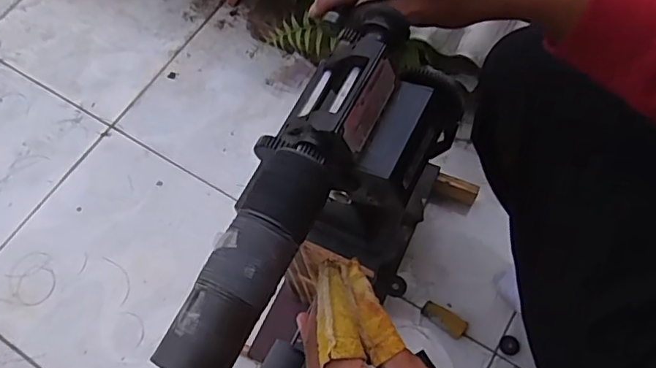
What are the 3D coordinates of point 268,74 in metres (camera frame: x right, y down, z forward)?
(-0.118, -0.217, 1.051)

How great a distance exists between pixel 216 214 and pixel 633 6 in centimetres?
70.1

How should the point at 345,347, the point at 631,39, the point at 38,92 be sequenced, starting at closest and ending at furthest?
the point at 345,347 → the point at 631,39 → the point at 38,92

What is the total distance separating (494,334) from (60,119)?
883mm

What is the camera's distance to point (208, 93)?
3.409ft

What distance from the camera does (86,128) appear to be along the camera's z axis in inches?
39.63

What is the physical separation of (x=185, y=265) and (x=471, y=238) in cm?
49.5

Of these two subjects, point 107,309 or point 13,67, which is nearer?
point 107,309

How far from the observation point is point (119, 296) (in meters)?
0.864

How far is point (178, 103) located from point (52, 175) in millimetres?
267

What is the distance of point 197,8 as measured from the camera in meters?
1.135

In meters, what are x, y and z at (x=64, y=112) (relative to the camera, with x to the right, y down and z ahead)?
(-0.516, -0.139, 1.027)

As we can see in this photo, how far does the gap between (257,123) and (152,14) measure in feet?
1.174

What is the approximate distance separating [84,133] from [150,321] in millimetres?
397

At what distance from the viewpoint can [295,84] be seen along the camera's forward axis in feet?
3.410

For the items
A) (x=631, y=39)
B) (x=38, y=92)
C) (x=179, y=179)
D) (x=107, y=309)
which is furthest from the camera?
(x=38, y=92)

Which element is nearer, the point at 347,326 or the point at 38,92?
the point at 347,326

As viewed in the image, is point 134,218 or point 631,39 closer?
point 631,39

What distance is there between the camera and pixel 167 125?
39.77 inches

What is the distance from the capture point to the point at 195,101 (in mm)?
1035

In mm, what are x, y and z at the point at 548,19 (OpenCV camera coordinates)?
(171, -128, 415)

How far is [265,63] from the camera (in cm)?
105.9

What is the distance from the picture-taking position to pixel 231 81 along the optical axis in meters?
1.044
